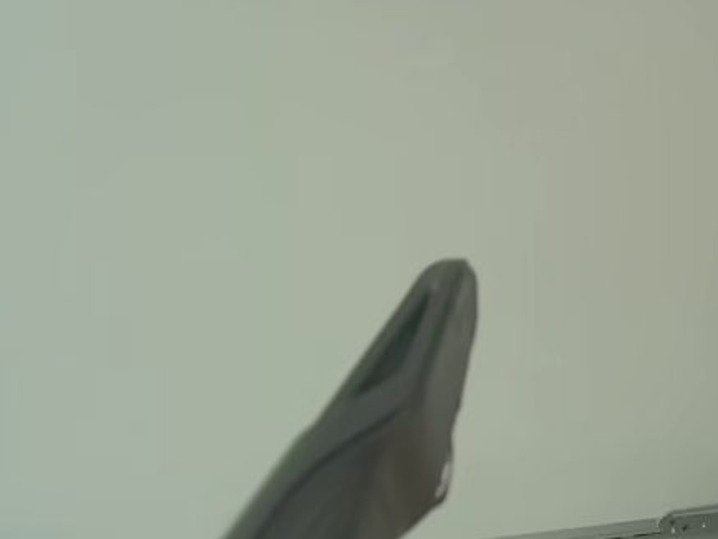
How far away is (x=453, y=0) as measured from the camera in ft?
2.324

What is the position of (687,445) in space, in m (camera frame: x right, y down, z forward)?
(0.403, 0.222, 0.967)

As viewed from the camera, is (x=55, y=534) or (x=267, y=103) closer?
(x=267, y=103)

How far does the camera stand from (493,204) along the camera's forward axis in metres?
0.804

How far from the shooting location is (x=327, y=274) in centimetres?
84.8

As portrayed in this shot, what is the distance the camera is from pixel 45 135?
30.64 inches

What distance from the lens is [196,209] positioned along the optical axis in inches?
32.02

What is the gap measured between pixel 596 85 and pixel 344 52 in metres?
0.224

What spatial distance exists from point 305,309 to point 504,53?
1.059 feet

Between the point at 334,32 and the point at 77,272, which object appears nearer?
the point at 334,32

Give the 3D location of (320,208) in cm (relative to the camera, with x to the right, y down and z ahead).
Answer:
(-3.2, -5.9, 81.2)

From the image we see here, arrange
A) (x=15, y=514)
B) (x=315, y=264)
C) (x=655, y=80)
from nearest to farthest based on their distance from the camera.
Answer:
(x=655, y=80) → (x=315, y=264) → (x=15, y=514)

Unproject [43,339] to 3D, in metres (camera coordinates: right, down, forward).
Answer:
(-0.286, 0.066, 0.886)

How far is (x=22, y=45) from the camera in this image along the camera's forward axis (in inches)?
29.18

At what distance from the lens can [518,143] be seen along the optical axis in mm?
768

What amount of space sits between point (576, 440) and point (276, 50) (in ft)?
1.811

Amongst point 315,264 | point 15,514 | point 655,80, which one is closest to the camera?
point 655,80

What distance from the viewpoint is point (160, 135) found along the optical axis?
0.779 meters

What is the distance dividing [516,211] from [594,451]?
0.354m

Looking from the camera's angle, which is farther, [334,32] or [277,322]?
[277,322]

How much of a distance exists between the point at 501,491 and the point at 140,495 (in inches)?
15.86

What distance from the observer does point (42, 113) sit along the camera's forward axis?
0.769 m

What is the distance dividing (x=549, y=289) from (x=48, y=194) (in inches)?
18.18
